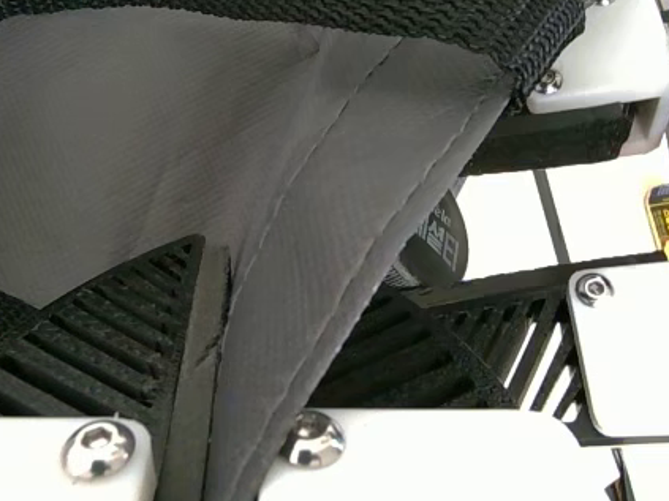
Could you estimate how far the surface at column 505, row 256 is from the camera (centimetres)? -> 50.0 centimetres
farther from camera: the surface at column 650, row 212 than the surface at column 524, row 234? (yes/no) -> yes
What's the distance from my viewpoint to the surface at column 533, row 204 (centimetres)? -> 52.3 centimetres
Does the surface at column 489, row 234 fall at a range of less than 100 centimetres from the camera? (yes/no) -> yes
